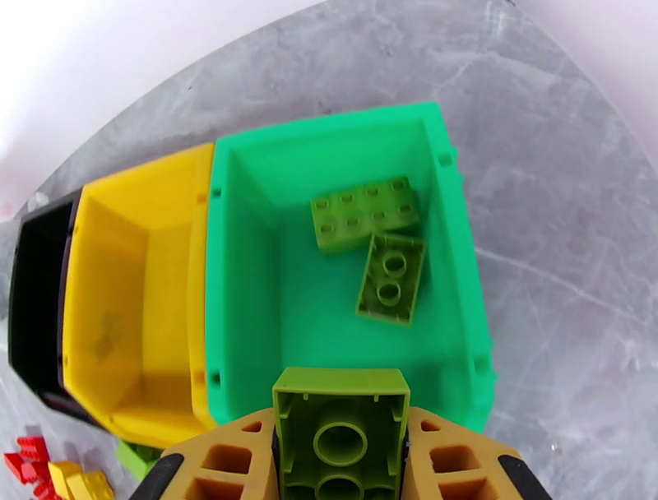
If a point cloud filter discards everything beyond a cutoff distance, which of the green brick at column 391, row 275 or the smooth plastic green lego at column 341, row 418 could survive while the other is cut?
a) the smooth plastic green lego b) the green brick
a
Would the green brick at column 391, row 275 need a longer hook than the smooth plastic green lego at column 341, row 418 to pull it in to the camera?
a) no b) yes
b
